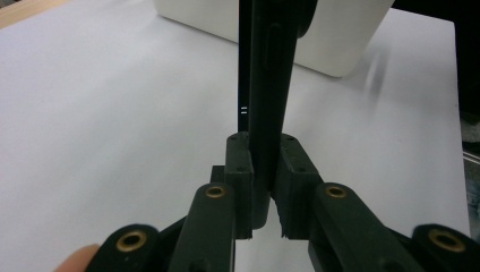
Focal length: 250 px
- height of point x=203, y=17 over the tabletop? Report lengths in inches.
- 1.0 inches
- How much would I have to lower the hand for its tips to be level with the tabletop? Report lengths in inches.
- 3.1 inches
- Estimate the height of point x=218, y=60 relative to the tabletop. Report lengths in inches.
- 0.0 inches
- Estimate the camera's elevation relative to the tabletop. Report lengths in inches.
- 6.8 inches
